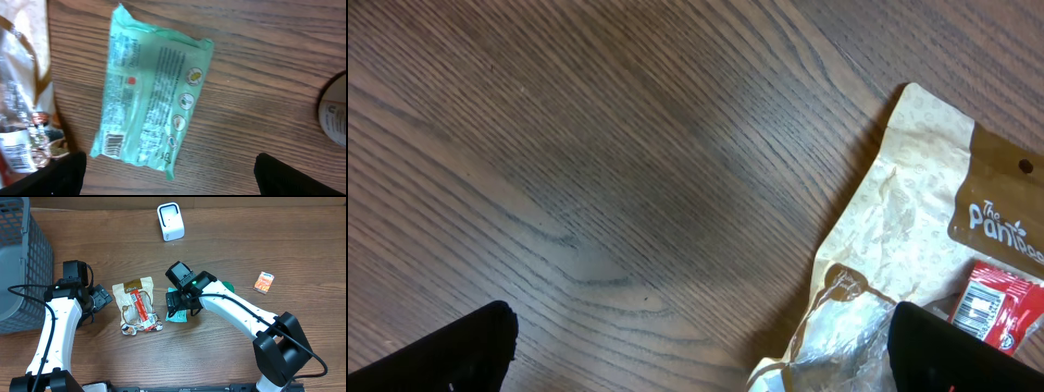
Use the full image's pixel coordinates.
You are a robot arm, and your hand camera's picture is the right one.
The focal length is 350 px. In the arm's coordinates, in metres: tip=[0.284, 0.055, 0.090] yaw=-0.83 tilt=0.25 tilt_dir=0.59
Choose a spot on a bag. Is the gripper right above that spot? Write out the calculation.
Bag: pixel (935, 207)
Where the gripper would land: (687, 221)
Offset right in the picture ≈ 0.118 m
Offset up in the picture ≈ 0.014 m
Picture right, in the arm's axes = (cos(yaw), sin(yaw)) = (cos(-0.83), sin(-0.83)) = (0.675, -0.738)
Picture up, in the arm's axes = (-sin(yaw), cos(yaw)) = (0.738, 0.675)
Move = offset right · picture right + offset up · picture up = 0.118 · (0.675, -0.738) + 0.014 · (0.738, 0.675) = (0.090, -0.078) m
New position = tip + move = (0.284, 0.055) + (0.090, -0.078) = (0.374, -0.023) m
Length of the move = √(0.090² + (-0.078)²) = 0.119 m
Lined up (within 0.02 m)? 0.119 ≥ 0.02, so no
